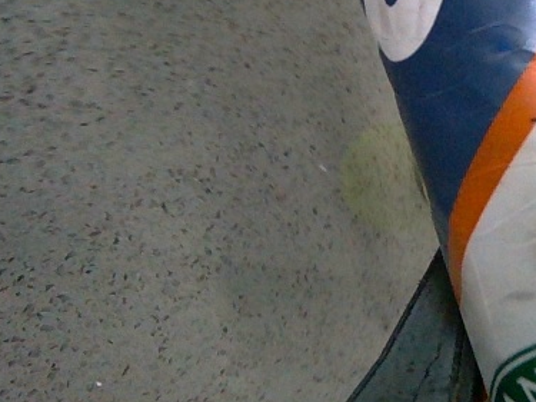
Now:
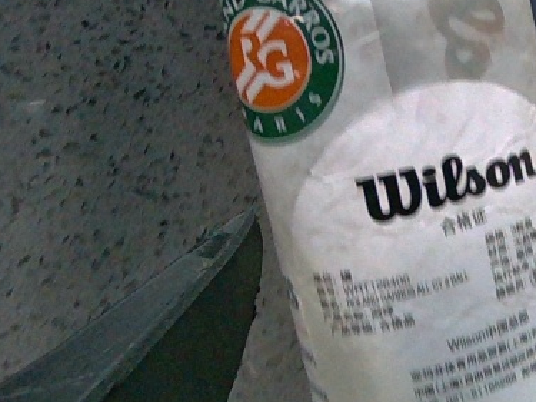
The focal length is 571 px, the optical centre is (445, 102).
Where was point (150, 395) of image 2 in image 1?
on the gripper
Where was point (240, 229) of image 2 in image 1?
on the gripper
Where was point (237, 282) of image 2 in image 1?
on the gripper
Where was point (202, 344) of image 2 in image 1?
on the gripper
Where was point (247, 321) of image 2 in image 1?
on the gripper
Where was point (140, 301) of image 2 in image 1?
on the gripper
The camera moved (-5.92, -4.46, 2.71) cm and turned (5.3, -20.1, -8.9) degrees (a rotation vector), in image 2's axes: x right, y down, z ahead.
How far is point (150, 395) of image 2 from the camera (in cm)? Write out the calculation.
In image 1: it moves with the camera, so can't triangulate
Depth by eye ≈ 6.9 cm
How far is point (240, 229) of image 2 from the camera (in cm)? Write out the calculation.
In image 1: it moves with the camera, so can't triangulate
Depth by eye ≈ 9.4 cm
